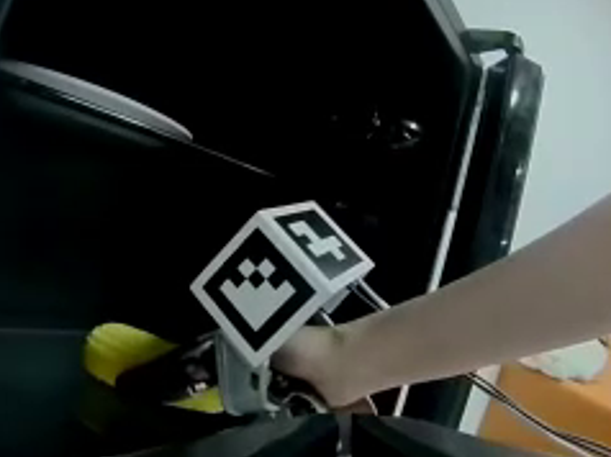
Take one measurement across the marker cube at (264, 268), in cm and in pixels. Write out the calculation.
True span: about 6.3 cm
Opposite edges: (233, 237), (311, 315)
Span in pixels = sqrt((311 - 233)^2 + (315 - 237)^2) = 110 px
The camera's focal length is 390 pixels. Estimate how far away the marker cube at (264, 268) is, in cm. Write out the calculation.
Depth = focal length * true span / span in pixels = 390 * 6.3 / 110 = 22.3 cm
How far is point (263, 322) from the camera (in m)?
0.209
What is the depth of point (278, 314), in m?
0.208
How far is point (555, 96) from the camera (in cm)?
142.7
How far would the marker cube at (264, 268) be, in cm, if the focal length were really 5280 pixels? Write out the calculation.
Depth = focal length * true span / span in pixels = 5280 * 6.3 / 110 = 302.4 cm
